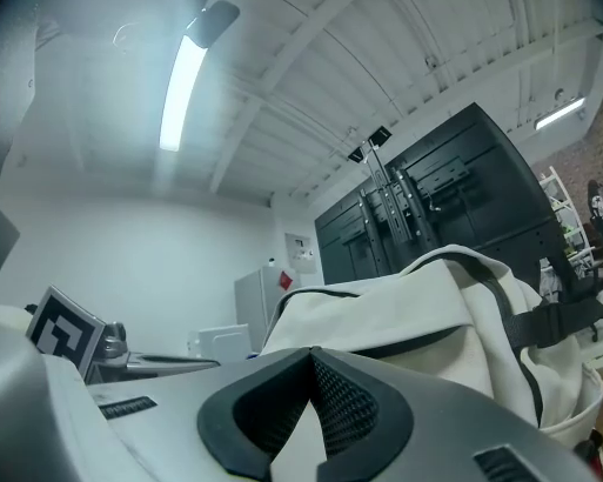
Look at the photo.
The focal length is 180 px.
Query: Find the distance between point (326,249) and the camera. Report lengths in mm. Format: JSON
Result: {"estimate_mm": 1222}
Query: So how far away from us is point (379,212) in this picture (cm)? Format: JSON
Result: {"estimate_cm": 77.6}
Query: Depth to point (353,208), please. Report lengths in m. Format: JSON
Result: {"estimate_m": 1.033}
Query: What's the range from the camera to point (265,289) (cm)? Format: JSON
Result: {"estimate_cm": 158.5}
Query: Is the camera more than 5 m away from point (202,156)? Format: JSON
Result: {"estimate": false}
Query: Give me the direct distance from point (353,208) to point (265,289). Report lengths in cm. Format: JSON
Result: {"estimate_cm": 106.5}
